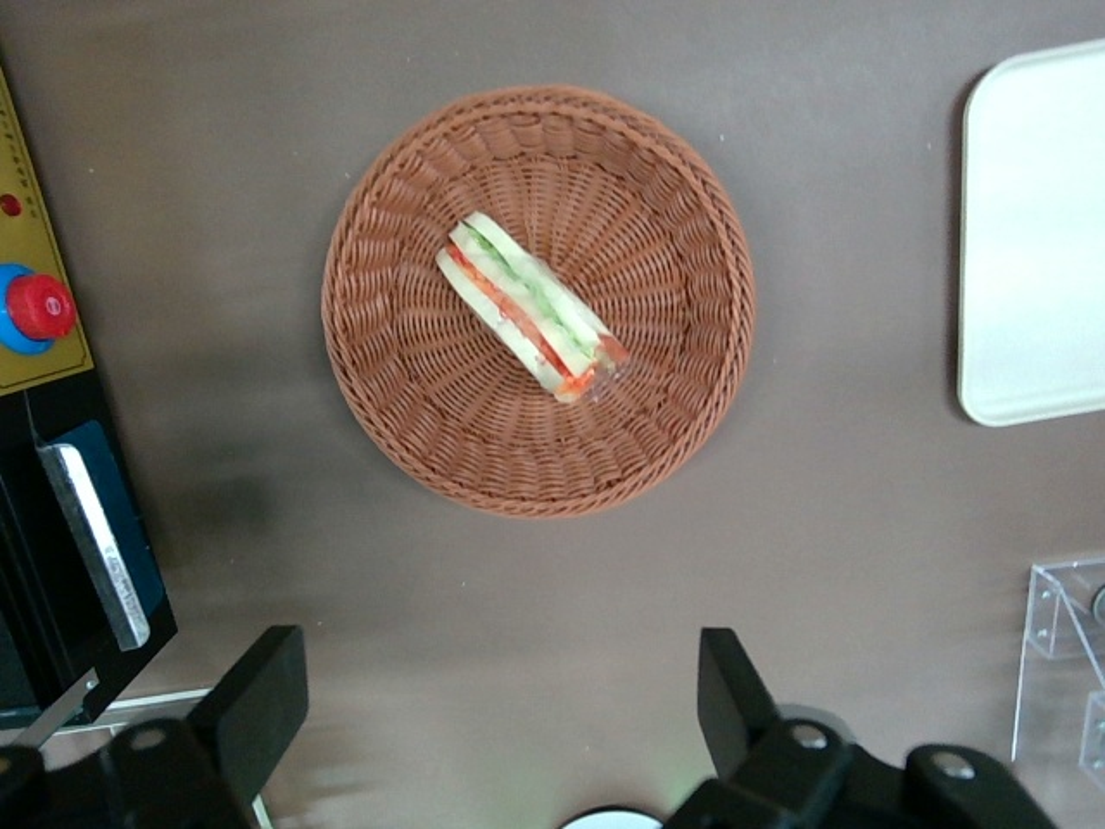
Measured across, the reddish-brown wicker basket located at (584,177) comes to 29.1 centimeters.
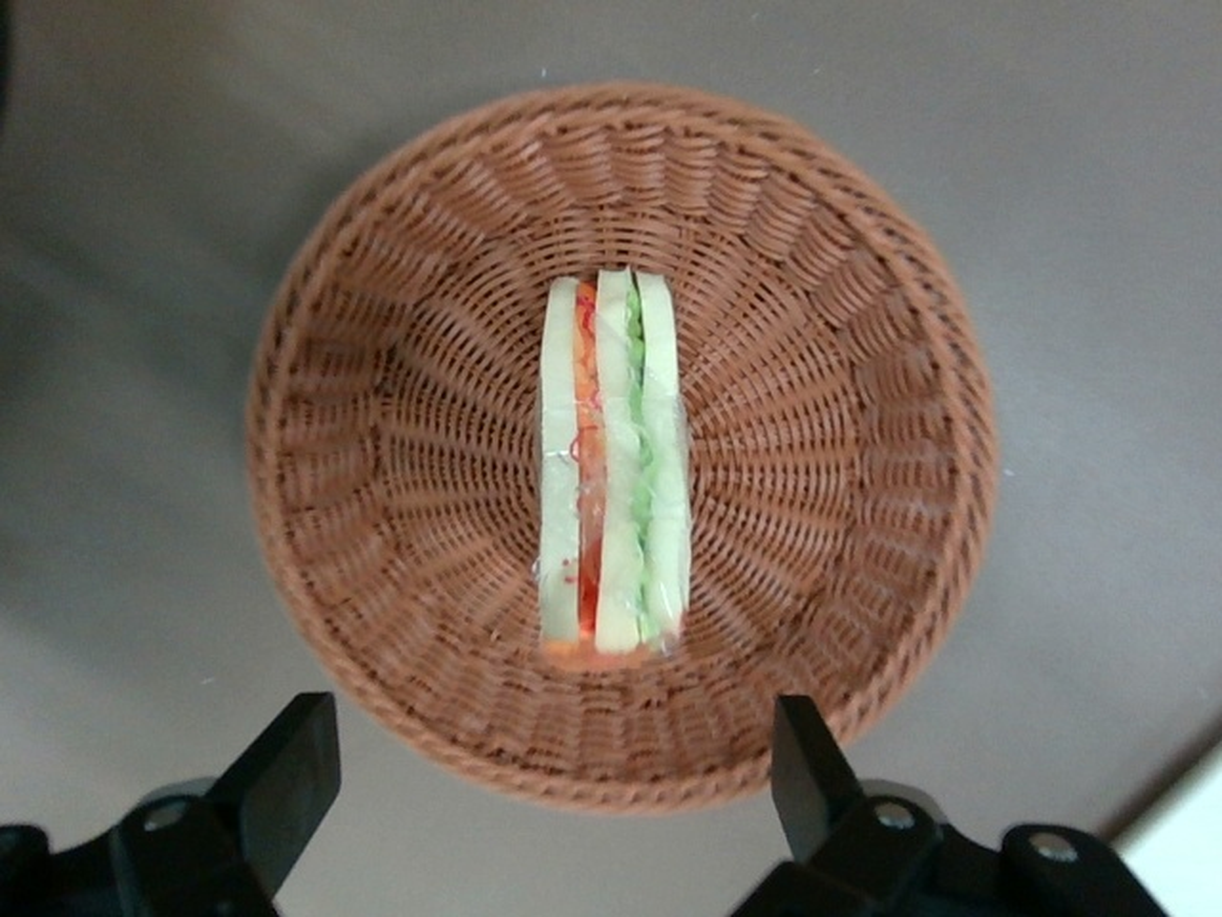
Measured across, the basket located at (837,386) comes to 29.1 centimeters.
